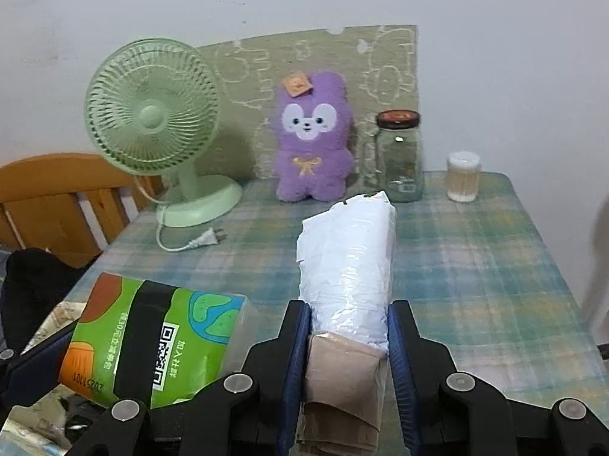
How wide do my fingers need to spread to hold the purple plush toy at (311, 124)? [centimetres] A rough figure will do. 12 centimeters
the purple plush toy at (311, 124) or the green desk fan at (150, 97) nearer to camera the green desk fan
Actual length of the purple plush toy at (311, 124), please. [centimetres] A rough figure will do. 22 centimeters
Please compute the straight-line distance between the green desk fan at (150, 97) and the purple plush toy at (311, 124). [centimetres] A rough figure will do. 26 centimeters
